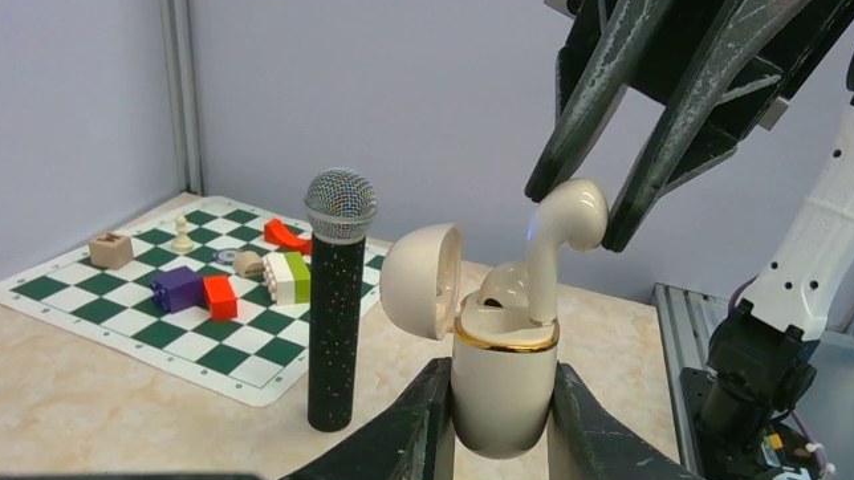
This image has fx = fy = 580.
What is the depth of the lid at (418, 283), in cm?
12.2
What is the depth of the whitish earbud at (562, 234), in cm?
11.7
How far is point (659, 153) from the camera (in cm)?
11.2
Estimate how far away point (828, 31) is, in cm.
15.1
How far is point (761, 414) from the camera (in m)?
0.539
